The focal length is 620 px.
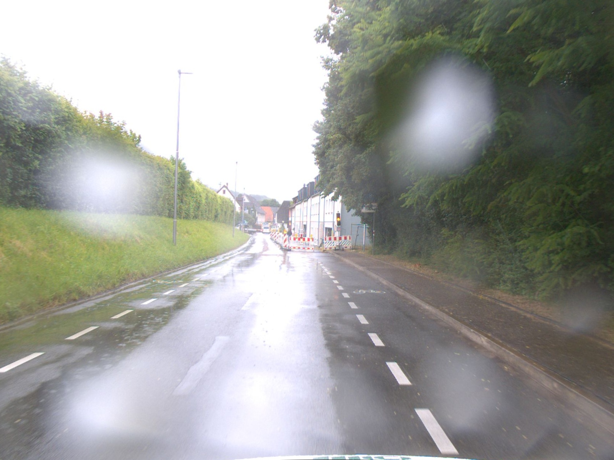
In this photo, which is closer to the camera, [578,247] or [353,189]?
[578,247]

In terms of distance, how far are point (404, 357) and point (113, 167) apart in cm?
2317

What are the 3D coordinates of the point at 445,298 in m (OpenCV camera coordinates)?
(2.97, 1.39, 13.15)

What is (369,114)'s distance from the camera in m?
19.2

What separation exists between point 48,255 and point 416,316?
8366 millimetres

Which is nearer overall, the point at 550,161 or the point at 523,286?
the point at 550,161

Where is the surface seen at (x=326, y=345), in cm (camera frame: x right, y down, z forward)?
(26, 145, 815)

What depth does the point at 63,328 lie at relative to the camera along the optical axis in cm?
1212

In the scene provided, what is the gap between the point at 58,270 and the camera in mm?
13564

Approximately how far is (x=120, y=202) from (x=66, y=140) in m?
8.28

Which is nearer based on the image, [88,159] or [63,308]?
[63,308]

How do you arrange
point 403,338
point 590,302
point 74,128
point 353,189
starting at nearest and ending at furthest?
point 403,338 < point 590,302 < point 74,128 < point 353,189

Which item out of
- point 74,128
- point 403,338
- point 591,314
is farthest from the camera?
point 74,128

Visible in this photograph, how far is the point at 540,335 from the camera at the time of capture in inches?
327

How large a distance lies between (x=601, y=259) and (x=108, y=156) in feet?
72.5

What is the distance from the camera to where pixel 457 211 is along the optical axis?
19060 mm

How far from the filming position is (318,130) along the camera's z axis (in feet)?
128

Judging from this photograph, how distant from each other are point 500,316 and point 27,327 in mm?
7721

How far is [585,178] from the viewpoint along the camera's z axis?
365 inches

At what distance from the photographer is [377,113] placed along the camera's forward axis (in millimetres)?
15672

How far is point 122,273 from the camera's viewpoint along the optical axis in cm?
1642

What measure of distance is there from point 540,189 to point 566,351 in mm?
3113

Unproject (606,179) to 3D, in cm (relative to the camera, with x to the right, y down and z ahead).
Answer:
(470, -76, 955)
